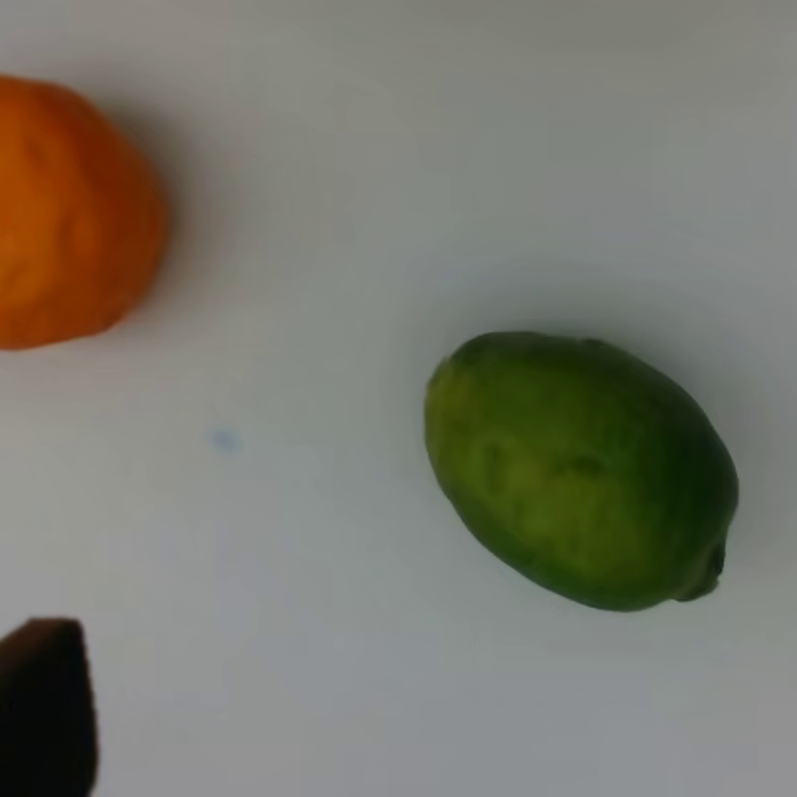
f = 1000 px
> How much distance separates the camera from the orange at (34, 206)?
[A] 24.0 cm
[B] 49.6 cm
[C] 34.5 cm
[A] 24.0 cm
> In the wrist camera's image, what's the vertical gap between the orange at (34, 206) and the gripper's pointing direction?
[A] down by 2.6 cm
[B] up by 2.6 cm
[B] up by 2.6 cm
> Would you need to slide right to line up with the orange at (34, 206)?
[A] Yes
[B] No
[B] No
